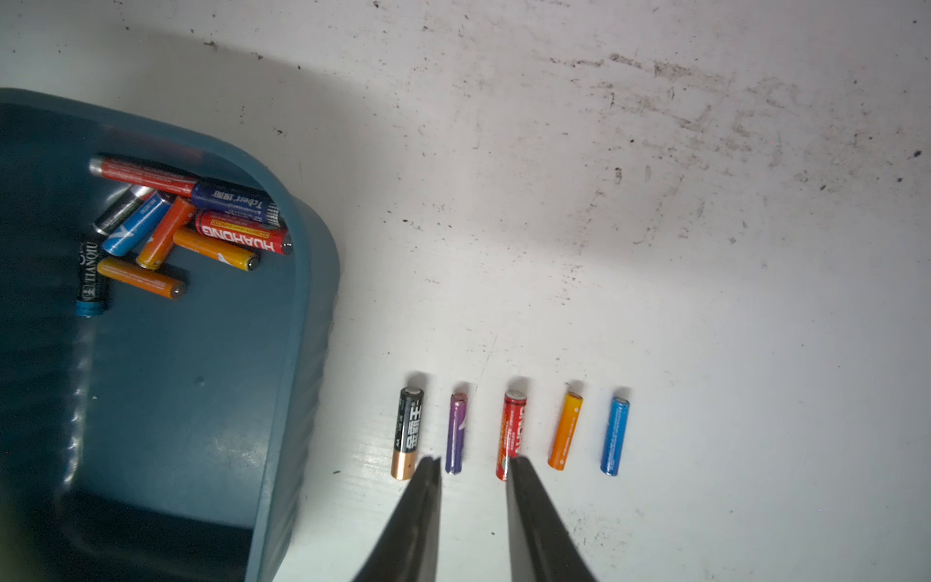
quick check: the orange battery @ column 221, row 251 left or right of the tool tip left
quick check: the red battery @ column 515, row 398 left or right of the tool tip right
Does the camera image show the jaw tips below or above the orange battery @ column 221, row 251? below
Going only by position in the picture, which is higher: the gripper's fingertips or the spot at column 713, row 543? the gripper's fingertips
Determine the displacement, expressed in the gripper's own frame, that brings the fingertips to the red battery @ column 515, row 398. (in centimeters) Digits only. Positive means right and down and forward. 2.7, 4.8, 7.9
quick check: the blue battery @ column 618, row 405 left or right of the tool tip right
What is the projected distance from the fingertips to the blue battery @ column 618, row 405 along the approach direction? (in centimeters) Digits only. 8.3
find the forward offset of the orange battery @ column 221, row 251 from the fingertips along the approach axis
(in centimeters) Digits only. 10.5
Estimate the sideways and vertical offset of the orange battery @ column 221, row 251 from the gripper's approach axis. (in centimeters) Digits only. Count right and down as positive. -13.5, -2.6
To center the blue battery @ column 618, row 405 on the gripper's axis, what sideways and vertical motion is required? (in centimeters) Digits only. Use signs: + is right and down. 9.0, 5.6
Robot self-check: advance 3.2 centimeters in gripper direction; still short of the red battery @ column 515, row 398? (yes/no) yes
